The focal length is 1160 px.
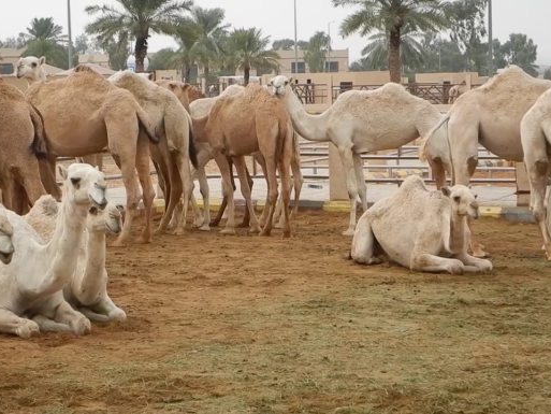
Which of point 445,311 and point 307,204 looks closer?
point 445,311

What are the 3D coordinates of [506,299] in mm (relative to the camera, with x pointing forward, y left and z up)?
(9632, -1904, -762)

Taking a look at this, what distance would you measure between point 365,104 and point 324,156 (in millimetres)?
11119

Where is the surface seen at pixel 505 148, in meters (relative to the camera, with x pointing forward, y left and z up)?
(13.71, -2.70, 0.68)

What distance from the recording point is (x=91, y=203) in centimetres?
755

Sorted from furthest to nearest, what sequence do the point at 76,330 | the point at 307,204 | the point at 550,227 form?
the point at 307,204 > the point at 550,227 > the point at 76,330

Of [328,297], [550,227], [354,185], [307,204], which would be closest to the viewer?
[328,297]

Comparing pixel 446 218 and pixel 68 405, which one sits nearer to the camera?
pixel 68 405

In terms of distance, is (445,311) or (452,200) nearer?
(445,311)

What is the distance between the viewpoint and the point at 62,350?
7.52m

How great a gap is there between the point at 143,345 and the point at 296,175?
8.57 meters

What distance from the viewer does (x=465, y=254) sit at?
11.2m

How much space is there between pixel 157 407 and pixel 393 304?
3.63 m

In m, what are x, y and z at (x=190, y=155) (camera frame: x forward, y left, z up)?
(15.27, 1.11, 0.68)

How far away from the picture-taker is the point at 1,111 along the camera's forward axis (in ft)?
36.6

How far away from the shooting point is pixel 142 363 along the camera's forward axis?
718cm

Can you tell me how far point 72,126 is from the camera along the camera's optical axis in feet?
44.8

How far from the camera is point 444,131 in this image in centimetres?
1462

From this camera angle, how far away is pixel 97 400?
6.27m

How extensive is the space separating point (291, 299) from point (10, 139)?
132 inches

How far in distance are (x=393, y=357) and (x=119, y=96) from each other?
23.5 feet

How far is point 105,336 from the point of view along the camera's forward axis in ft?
26.4

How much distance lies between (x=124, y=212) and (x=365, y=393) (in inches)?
387
